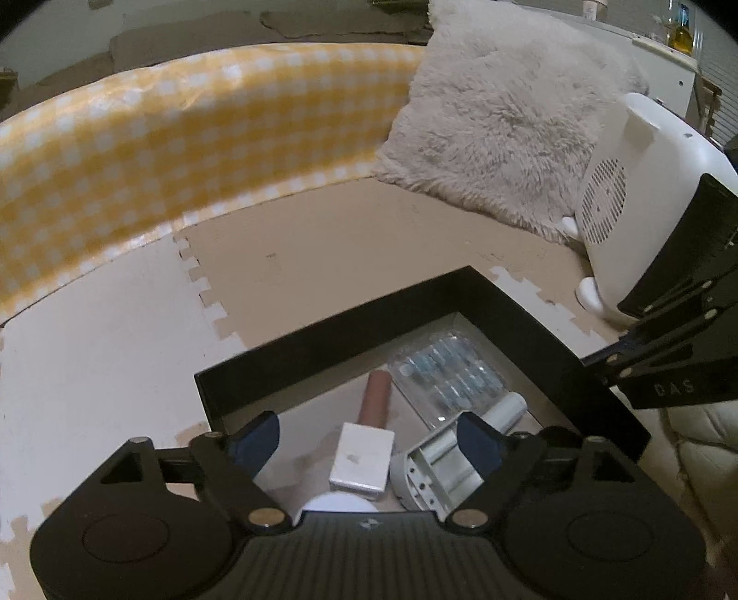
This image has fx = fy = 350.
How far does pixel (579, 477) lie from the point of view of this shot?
2.7 inches
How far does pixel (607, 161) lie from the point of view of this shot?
11.8 inches
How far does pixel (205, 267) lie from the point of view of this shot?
13.3 inches
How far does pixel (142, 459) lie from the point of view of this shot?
3.0 inches
